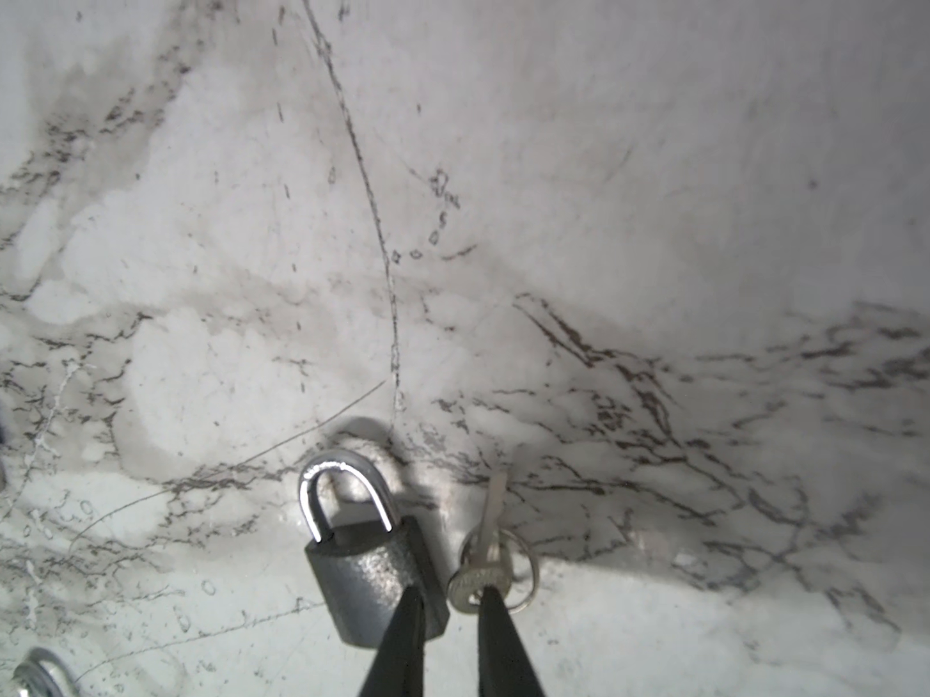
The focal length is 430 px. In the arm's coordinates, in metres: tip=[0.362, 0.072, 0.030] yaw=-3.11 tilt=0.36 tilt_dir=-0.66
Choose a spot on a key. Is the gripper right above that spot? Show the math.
Key: at (490, 525)
Spot straight below the gripper: (459, 586)
Offset right in the image ≈ 0.006 m
Offset up in the image ≈ 0.014 m
Image right, in the arm's axes = (cos(yaw), sin(yaw)) = (cos(-3.11), sin(-3.11)) = (-1.000, -0.032)
Image up, in the arm's axes = (-sin(yaw), cos(yaw)) = (0.032, -1.000)
Move = offset right * image right + offset up * image up = 0.006 * (-1.000, -0.032) + 0.014 * (0.032, -1.000) = (-0.006, -0.014) m
Goal = tip + move = (0.362, 0.072) + (-0.006, -0.014) = (0.356, 0.058) m
Length of the move = sqrt((-0.006)^2 + (-0.014)^2) = 0.015 m
Lined up (within 0.02 m)? 0.015 < 0.02, so yes
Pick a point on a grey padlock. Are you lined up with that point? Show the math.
Grey padlock: at (371, 577)
Spot straight below the gripper: (459, 586)
Offset right in the image ≈ -0.022 m
Offset up in the image ≈ 0.000 m
Image right, in the arm's axes = (cos(yaw), sin(yaw)) = (cos(-3.11), sin(-3.11)) = (-1.000, -0.032)
Image up, in the arm's axes = (-sin(yaw), cos(yaw)) = (0.032, -1.000)
Move = offset right * image right + offset up * image up = -0.022 * (-1.000, -0.032) + 0.000 * (0.032, -1.000) = (0.022, 0.001) m
Goal = tip + move = (0.362, 0.072) + (0.022, 0.001) = (0.384, 0.073) m
Length of the move = sqrt(0.022^2 + 0.001^2) = 0.022 m
Lined up (within 0.02 m)? 0.022 >= 0.02, so no
